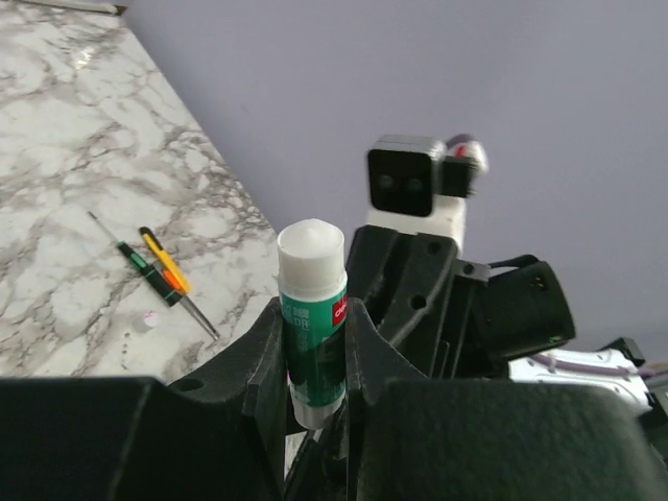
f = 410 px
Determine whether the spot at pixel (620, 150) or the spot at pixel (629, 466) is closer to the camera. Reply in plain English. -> The spot at pixel (629, 466) is nearer.
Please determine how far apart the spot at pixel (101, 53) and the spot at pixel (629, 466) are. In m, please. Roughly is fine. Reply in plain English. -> Looks like 0.77 meters.
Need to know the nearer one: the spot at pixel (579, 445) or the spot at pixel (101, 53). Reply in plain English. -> Looks like the spot at pixel (579, 445).
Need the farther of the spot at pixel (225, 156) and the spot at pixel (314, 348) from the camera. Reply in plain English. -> It would be the spot at pixel (225, 156).
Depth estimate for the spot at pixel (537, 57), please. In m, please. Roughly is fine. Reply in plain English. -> It's 0.58 meters away.
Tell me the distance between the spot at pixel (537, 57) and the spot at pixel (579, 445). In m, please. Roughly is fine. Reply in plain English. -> Looks like 0.68 meters.
